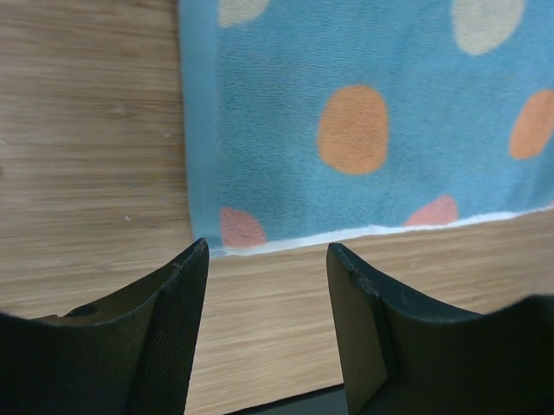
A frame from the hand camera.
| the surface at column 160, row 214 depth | 159 millimeters. |
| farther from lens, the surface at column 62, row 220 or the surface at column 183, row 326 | The surface at column 62, row 220. |
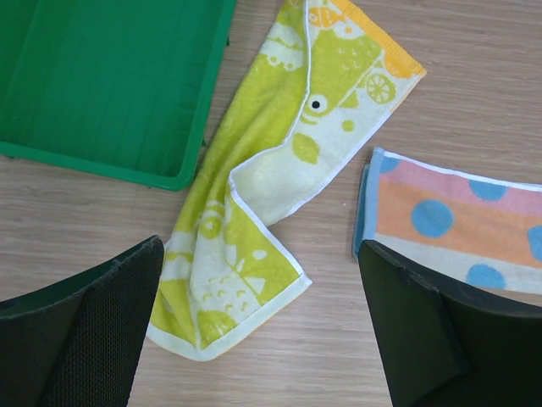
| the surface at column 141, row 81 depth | 381 millimeters. |
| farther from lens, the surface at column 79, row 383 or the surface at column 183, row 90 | The surface at column 183, row 90. |
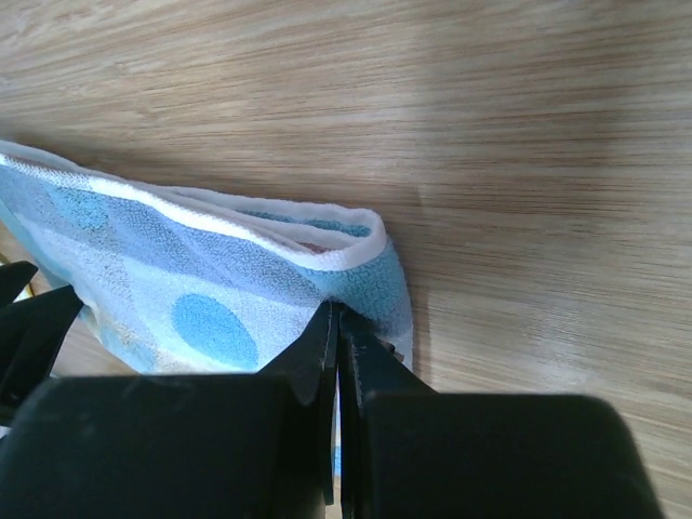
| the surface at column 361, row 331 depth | 112 millimeters. |
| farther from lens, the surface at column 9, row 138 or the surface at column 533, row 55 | The surface at column 9, row 138. |
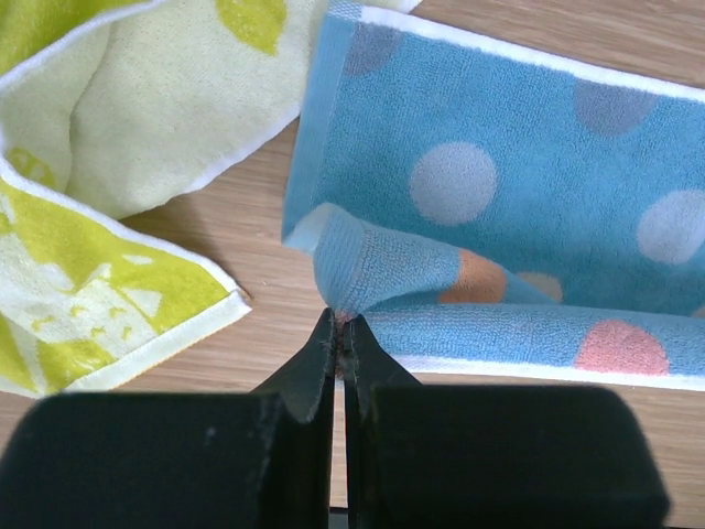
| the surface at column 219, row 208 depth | 223 millimeters. |
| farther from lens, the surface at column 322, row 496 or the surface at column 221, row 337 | The surface at column 221, row 337. |
